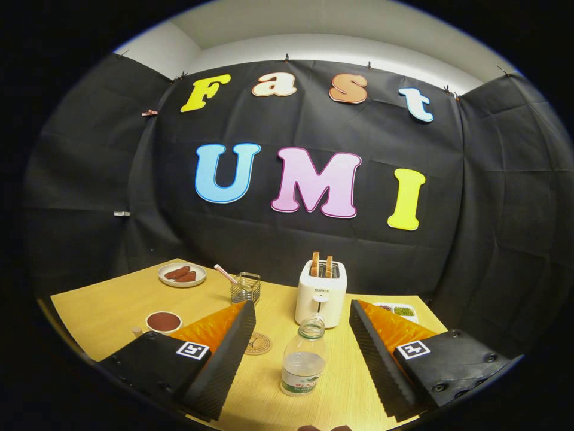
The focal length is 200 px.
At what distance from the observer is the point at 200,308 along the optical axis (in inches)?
18.30

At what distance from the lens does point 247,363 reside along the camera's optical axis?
0.262 m

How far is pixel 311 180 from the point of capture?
0.757m

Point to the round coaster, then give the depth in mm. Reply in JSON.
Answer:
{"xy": [259, 343], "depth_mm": 333}

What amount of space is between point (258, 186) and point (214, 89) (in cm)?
80.7

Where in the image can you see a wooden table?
(114,306)

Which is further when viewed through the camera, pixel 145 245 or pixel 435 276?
pixel 145 245

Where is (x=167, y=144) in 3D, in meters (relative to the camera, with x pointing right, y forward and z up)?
(-0.697, 0.902, 0.468)

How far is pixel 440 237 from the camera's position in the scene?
2.254 ft

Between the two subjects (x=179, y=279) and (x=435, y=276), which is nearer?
(x=179, y=279)

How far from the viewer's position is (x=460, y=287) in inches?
23.38

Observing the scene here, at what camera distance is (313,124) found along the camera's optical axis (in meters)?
0.776

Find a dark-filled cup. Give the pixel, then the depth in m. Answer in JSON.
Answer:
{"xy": [163, 321], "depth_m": 0.269}

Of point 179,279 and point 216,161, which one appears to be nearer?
point 179,279

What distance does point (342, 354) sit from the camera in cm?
31.1

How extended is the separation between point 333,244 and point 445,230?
1.790ft

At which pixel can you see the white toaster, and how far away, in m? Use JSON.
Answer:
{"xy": [321, 292], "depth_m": 0.408}

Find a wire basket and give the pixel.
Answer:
[246,288]

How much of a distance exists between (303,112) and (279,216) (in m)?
0.557

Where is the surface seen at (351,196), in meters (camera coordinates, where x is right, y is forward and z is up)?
(0.249, 0.732, 0.089)

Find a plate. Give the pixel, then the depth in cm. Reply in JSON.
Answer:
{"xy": [182, 275], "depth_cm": 64.3}

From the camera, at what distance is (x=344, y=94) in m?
0.768

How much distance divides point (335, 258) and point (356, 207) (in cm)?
24.9
